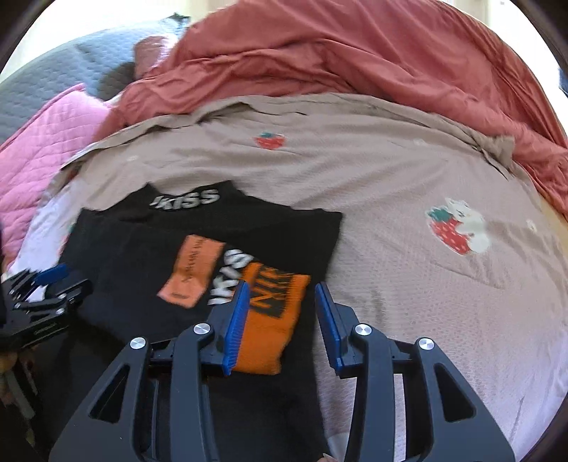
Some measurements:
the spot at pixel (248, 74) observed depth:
418 mm.
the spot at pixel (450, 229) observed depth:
196 mm.
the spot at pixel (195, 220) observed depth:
231 mm.
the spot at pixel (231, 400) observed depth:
120 mm.
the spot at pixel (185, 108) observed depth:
428 mm.
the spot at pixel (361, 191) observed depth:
248 mm.
